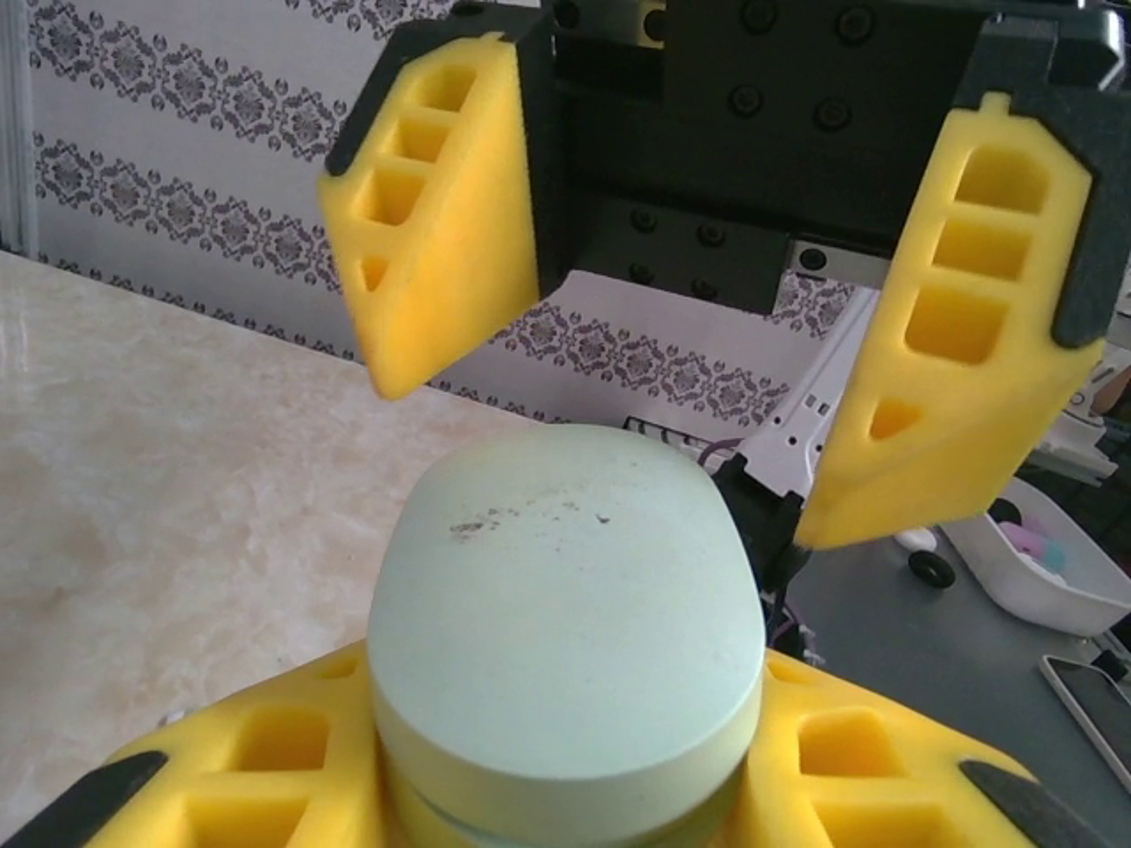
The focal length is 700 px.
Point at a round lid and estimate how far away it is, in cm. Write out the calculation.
Location: (568, 635)
Edge pixels: (368, 636), (764, 636)
Span in pixels = 764 - 368 = 396 px
Actual span ≈ 3.8 cm
Distance = focal length * actual span / span in pixels = 700 * 3.8 / 396 = 6.7 cm
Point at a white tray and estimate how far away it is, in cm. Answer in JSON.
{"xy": [1082, 608], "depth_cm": 72.5}
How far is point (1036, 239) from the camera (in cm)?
8.9
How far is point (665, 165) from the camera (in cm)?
15.0
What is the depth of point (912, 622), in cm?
68.0
